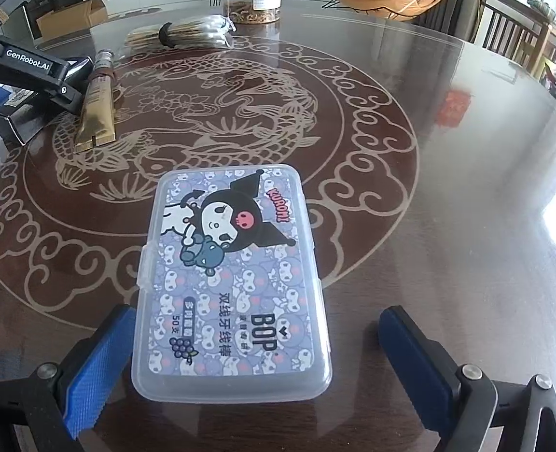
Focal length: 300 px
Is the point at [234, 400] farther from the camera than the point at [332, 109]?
No.

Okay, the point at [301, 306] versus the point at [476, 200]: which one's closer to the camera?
The point at [301, 306].

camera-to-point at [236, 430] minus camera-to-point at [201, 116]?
Approx. -4.3 inches.

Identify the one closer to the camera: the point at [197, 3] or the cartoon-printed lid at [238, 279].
The cartoon-printed lid at [238, 279].

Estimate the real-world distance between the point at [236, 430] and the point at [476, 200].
Approx. 7.6 inches.

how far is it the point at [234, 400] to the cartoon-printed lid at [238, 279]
Approx. 1.5 inches.

